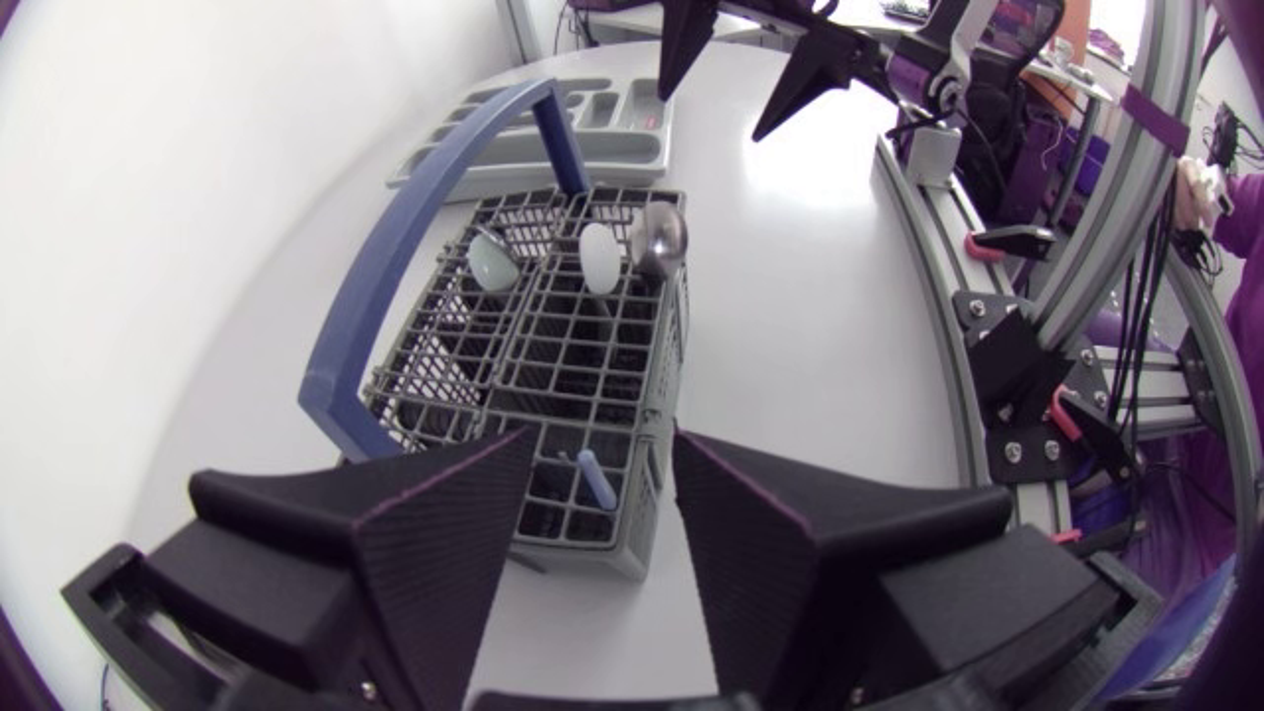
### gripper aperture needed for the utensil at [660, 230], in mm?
26mm.

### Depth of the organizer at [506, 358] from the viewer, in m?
0.21m.

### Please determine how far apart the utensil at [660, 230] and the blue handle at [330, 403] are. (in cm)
15cm.

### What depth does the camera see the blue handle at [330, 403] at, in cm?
10cm.

